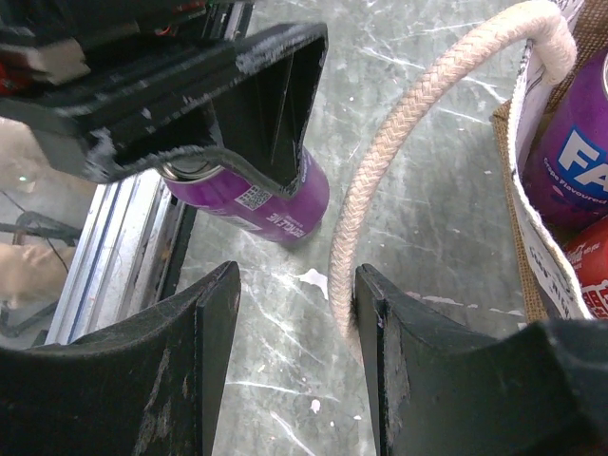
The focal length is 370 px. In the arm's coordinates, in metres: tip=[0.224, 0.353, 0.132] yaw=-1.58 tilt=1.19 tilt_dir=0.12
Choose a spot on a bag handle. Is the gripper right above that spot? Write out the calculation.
Bag handle: pixel (535, 19)
Where the gripper would land: (358, 296)
Gap right in the picture ≈ 0.084 m
Gap up in the picture ≈ 0.065 m
Picture right, in the arm's axes = (cos(yaw), sin(yaw)) = (cos(-1.58), sin(-1.58)) = (-0.009, -1.000)
Picture up, in the arm's axes = (-sin(yaw), cos(yaw)) = (1.000, -0.009)
Move = gap right × picture right + gap up × picture up = 0.084 × (-0.009, -1.000) + 0.065 × (1.000, -0.009) = (0.064, -0.085) m
New position = tip + move = (0.224, 0.353) + (0.064, -0.085) = (0.288, 0.268) m
Distance to move = √(0.064² + (-0.085)²) = 0.106 m
Lined up (within 0.02 m)? 0.106 ≥ 0.02, so no
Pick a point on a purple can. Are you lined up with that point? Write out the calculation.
Purple can: pixel (212, 189)
Where the gripper would land: (358, 296)
Gap right in the picture ≈ -0.041 m
Gap up in the picture ≈ 0.036 m
Picture right, in the arm's axes = (cos(yaw), sin(yaw)) = (cos(-1.58), sin(-1.58)) = (-0.009, -1.000)
Picture up, in the arm's axes = (-sin(yaw), cos(yaw)) = (1.000, -0.009)
Move = gap right × picture right + gap up × picture up = -0.041 × (-0.009, -1.000) + 0.036 × (1.000, -0.009) = (0.036, 0.041) m
New position = tip + move = (0.224, 0.353) + (0.036, 0.041) = (0.260, 0.394) m
Distance to move = √(0.036² + 0.041²) = 0.055 m
Lined up (within 0.02 m)? 0.055 ≥ 0.02, so no
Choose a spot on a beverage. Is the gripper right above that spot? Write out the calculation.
Beverage: pixel (587, 251)
Where the gripper would land: (358, 296)
Gap right in the picture ≈ 0.114 m
Gap up in the picture ≈ 0.008 m
Picture right, in the arm's axes = (cos(yaw), sin(yaw)) = (cos(-1.58), sin(-1.58)) = (-0.009, -1.000)
Picture up, in the arm's axes = (-sin(yaw), cos(yaw)) = (1.000, -0.009)
Move = gap right × picture right + gap up × picture up = 0.114 × (-0.009, -1.000) + 0.008 × (1.000, -0.009) = (0.007, -0.114) m
New position = tip + move = (0.224, 0.353) + (0.007, -0.114) = (0.231, 0.239) m
Distance to move = √(0.007² + (-0.114)²) = 0.114 m
Lined up (within 0.02 m)? 0.114 ≥ 0.02, so no
